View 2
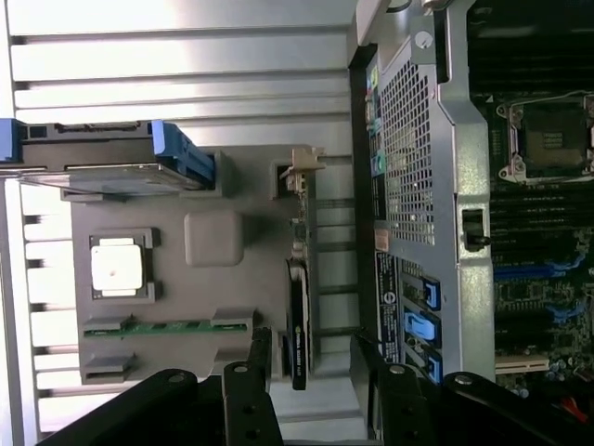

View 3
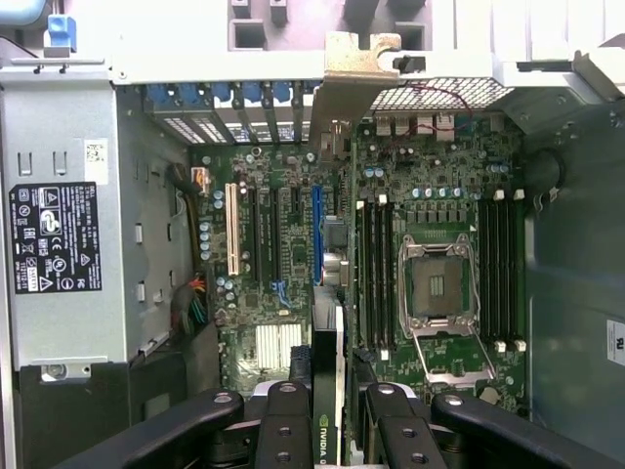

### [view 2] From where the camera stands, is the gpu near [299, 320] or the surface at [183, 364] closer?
gpu near [299, 320]

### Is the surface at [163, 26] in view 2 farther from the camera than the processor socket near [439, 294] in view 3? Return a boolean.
false

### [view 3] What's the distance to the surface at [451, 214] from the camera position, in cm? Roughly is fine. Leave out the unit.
38

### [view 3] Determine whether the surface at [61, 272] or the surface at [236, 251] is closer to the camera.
surface at [61, 272]

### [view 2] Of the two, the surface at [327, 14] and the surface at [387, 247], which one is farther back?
surface at [327, 14]

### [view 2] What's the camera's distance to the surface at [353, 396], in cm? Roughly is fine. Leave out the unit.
34

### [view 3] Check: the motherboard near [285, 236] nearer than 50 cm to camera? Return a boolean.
true

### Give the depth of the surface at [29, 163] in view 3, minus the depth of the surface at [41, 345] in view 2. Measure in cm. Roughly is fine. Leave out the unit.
-11

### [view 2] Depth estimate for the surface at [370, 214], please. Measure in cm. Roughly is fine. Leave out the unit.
32

